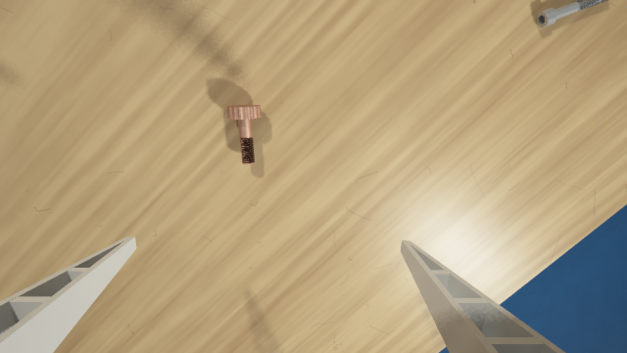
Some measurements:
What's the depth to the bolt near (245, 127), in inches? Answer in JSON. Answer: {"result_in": 7.2}
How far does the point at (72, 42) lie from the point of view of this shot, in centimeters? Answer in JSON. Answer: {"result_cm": 17.4}
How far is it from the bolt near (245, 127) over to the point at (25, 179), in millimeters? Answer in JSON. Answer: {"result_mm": 139}
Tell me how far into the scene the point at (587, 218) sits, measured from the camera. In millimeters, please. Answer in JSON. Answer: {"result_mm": 238}
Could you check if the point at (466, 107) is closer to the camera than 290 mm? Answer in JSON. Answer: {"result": true}
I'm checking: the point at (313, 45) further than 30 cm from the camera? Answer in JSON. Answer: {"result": false}
